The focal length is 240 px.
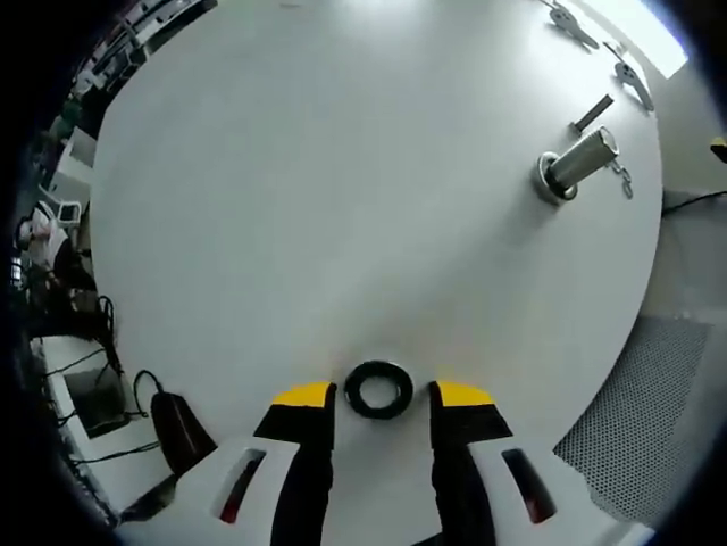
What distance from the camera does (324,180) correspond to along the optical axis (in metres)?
0.132

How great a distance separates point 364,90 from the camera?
0.451ft

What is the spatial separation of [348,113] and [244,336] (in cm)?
15.9

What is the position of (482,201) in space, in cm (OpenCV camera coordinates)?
(6.1, -4.5, 12.9)

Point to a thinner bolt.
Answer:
(593, 114)

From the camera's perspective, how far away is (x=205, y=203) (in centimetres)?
13.3

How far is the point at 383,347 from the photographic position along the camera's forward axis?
12.4cm

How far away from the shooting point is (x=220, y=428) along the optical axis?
0.393 feet

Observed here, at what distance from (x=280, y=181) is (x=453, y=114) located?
126 millimetres

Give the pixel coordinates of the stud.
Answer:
[581, 162]

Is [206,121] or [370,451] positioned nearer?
[370,451]

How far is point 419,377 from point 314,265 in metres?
0.084

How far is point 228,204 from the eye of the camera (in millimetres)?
132

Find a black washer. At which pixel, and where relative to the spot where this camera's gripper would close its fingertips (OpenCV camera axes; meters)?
(378, 388), offset (0.002, 0.010, -0.002)

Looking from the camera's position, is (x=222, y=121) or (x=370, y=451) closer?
(x=370, y=451)

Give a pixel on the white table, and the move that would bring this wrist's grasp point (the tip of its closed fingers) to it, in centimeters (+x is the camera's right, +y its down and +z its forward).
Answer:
(341, 193), offset (-1.9, -9.8, 0.6)

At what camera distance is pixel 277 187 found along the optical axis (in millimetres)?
132

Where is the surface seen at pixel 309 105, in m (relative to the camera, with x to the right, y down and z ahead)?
(-0.051, -0.125, 0.137)

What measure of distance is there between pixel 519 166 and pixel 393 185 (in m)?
0.090

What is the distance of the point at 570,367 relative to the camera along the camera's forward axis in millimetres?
119
